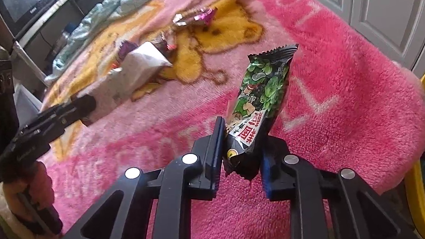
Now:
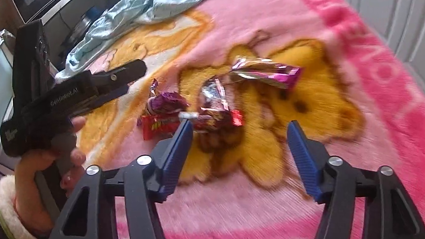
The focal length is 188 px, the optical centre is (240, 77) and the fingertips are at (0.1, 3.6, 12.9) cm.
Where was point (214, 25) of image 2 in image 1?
[165, 5]
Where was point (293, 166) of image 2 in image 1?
[209, 66]
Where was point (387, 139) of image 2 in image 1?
[287, 38]
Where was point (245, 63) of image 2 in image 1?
[180, 17]
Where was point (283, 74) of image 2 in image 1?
[202, 15]
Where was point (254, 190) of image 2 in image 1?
[182, 87]
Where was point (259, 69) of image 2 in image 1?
[188, 18]
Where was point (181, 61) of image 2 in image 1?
[141, 30]
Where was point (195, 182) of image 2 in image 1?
[145, 95]
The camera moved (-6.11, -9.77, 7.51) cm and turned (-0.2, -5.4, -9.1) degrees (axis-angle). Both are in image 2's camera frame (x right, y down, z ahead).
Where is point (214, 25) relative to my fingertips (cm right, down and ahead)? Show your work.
In image 1: (165, 5)
Lens distortion: too large to triangulate
Depth ≈ 32.5 cm
Right of the camera ≈ -4.5 cm
Down from the camera ≈ -9.3 cm
From the fingertips = (right, down, depth) − fingertips = (-4.5, -9.3, 32.5) − (0.1, 3.6, 12.9) = (-4.6, -12.9, 19.6) cm
If I closed now, would that point be between the fingertips? no
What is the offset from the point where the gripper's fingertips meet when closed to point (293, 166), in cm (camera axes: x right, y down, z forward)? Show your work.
In image 1: (209, 66)
Lens distortion: too large to triangulate
Depth ≈ 14.9 cm
Right of the camera ≈ 4.8 cm
Down from the camera ≈ 8.0 cm
From the fingertips = (right, down, depth) − fingertips = (4.8, 8.0, 14.9) − (0.1, 3.6, 12.9) = (4.7, 4.4, 2.0) cm
If I closed now, would that point be between the fingertips? no
